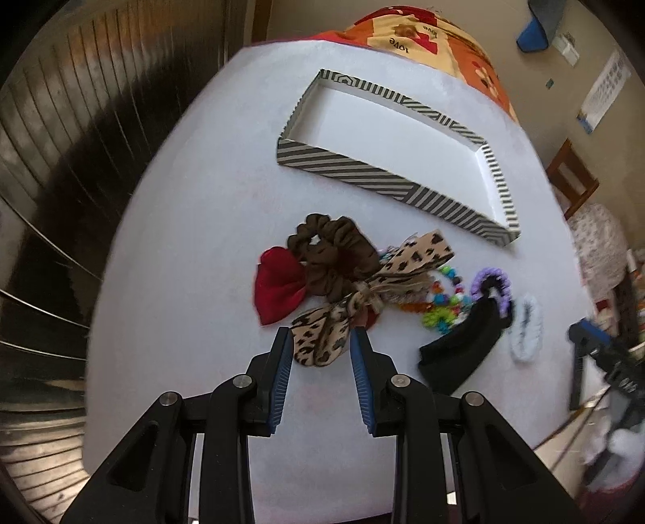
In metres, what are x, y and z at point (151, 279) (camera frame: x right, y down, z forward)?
(-0.145, 0.008, 0.175)

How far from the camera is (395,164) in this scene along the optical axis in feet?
0.96

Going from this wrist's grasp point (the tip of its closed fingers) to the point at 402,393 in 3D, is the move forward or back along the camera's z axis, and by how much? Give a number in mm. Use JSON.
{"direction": "back", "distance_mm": 61}

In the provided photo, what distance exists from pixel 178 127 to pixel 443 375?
0.40 m

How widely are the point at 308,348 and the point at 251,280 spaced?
74 mm

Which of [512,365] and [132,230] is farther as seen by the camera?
[512,365]

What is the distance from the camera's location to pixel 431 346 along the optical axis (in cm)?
19.0

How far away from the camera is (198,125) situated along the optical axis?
9.72 inches

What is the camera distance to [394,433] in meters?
0.07

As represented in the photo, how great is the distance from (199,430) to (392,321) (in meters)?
0.18

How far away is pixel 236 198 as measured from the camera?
0.724 feet

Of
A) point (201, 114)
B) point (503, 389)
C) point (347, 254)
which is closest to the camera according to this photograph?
point (347, 254)

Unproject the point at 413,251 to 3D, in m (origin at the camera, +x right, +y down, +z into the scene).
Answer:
(0.067, -0.014, 0.174)

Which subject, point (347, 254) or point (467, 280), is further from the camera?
point (467, 280)

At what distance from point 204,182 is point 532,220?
559 millimetres

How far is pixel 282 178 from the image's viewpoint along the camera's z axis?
242mm

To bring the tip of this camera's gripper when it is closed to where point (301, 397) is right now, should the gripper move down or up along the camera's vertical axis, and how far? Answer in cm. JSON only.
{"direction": "down", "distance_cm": 6.2}

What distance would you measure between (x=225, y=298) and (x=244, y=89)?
12.67 inches

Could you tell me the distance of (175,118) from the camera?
369 millimetres

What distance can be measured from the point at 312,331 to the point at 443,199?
0.20 metres

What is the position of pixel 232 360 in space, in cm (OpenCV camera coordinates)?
(-6.8, 6.8, 17.0)

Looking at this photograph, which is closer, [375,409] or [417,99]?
[375,409]

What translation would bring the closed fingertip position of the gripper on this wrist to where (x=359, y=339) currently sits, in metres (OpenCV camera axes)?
(0.016, -0.004, -0.026)

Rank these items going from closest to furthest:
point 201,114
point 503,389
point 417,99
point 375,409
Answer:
point 375,409 < point 503,389 < point 201,114 < point 417,99

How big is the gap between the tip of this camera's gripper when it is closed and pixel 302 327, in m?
0.04

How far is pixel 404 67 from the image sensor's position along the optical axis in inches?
14.46

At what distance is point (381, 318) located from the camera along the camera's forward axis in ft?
0.69
